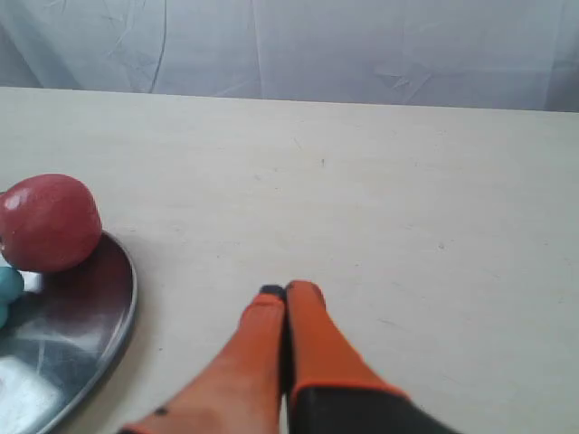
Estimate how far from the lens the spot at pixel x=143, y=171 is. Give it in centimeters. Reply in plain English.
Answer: Estimated at 53.8 cm.
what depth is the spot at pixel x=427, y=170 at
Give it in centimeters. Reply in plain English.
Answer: I'd estimate 51.5 cm.
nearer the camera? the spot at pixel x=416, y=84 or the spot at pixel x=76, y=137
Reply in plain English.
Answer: The spot at pixel x=76, y=137.
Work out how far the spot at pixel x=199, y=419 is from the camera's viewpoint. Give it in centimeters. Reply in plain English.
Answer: About 6.1 cm.
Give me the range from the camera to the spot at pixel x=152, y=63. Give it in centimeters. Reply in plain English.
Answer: Maybe 88.4 cm.
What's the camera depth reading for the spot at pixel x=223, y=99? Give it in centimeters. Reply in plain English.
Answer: Looks like 72.3 cm.
